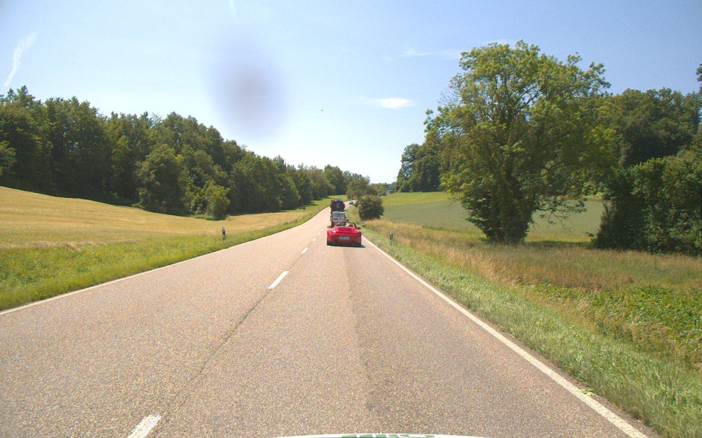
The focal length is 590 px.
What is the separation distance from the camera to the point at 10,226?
2069cm

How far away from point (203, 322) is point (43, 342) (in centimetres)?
214

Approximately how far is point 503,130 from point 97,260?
5028 cm

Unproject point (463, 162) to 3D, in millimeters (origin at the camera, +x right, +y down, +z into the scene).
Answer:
(11072, -5206, 61416)

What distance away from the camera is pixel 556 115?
5229 cm

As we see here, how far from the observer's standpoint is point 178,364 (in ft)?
19.8

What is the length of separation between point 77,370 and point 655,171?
190ft

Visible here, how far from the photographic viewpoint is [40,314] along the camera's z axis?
28.8ft

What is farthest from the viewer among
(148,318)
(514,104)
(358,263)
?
(514,104)

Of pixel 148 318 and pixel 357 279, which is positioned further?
pixel 357 279

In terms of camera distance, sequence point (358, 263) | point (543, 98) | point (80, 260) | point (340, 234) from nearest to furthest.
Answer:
point (80, 260) → point (358, 263) → point (340, 234) → point (543, 98)

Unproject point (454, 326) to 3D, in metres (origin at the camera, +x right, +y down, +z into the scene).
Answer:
(1.40, 1.53, 8.48)

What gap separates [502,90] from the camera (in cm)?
5651

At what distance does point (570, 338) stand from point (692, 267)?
34.6 metres

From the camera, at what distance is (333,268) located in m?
17.8

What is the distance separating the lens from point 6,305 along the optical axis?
9259 mm

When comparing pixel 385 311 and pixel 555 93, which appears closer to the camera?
pixel 385 311

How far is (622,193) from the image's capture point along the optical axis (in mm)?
57956

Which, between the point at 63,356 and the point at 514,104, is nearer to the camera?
the point at 63,356

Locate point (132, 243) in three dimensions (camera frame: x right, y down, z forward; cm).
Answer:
(-878, 105, 2312)

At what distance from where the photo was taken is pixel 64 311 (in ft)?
29.8

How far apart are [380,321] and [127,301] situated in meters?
4.65

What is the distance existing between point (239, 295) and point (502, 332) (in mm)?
5224
